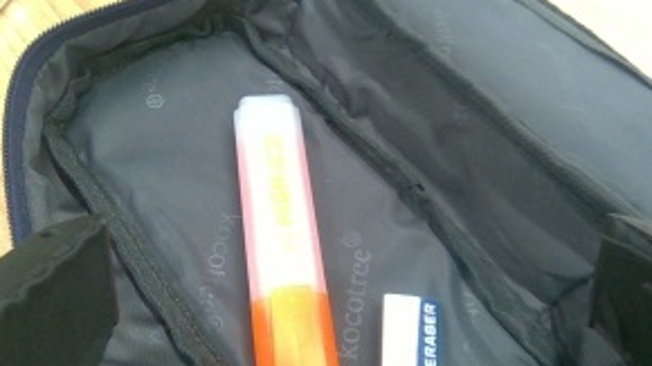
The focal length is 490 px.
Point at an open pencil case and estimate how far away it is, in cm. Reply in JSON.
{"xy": [549, 135], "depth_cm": 16.0}
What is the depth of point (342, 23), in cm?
19.8
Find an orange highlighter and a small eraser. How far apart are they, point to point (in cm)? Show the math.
Orange highlighter: pixel (286, 279), depth ≈ 15.3 cm
Small eraser: pixel (410, 364), depth ≈ 14.8 cm
Offset across the image ≈ 4.5 cm
Depth offset = 15.3 - 14.8 = 0.5 cm
Distance = √(offset across the image² + depth offset²) = √(4.5² + 0.5²) = 4.5 cm
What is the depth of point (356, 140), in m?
0.195
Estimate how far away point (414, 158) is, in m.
0.188
